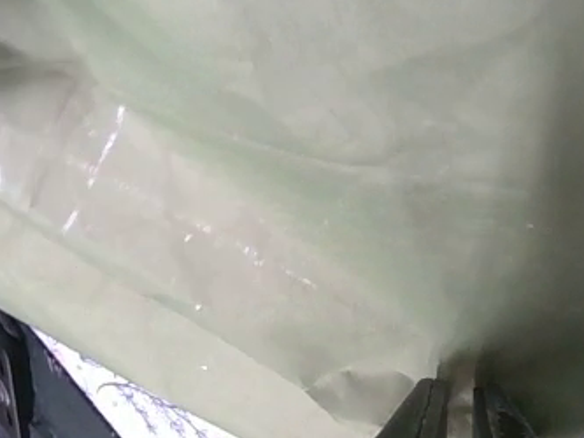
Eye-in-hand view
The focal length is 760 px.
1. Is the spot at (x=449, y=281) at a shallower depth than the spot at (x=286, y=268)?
yep
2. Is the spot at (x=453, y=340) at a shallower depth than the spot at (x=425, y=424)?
nope
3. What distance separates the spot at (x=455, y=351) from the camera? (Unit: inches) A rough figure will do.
5
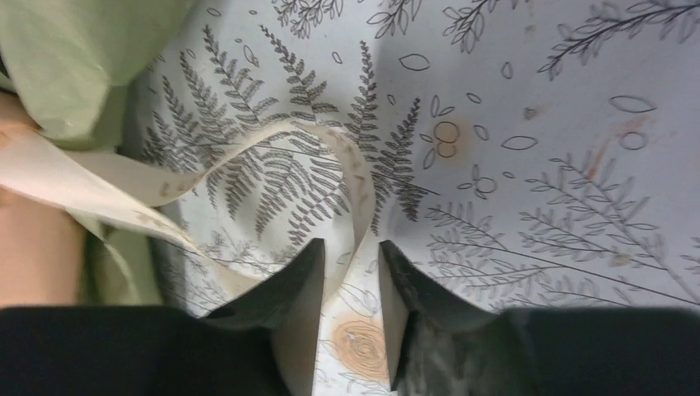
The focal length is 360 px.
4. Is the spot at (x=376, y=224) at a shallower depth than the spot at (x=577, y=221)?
nope
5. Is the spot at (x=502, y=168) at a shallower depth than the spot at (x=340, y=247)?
yep
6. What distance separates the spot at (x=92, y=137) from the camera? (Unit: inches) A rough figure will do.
5
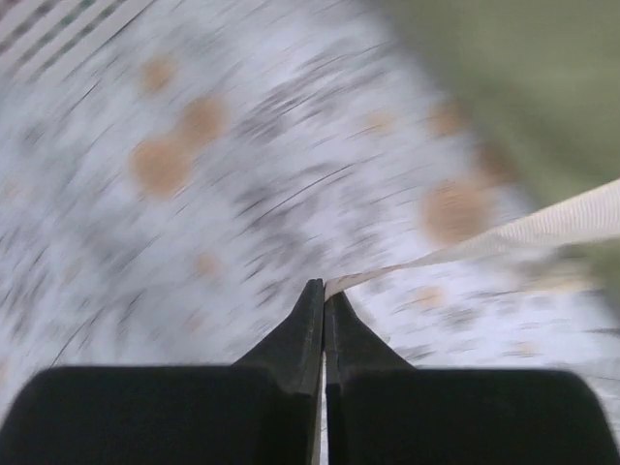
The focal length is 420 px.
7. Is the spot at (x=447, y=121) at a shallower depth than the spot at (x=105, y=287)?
yep
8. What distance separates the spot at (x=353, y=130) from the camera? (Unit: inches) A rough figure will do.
10
